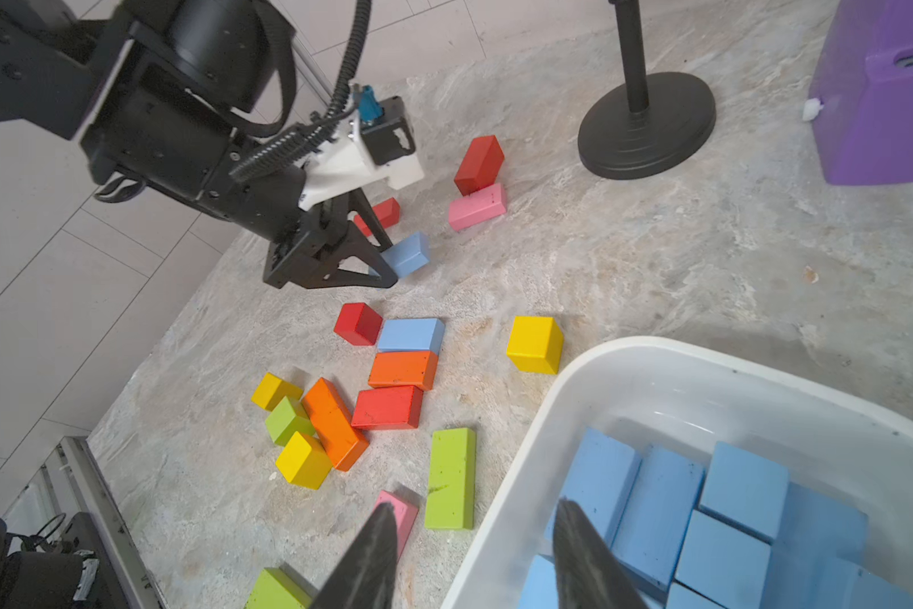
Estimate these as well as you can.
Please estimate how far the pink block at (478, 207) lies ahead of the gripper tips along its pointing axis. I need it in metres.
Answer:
0.332 metres
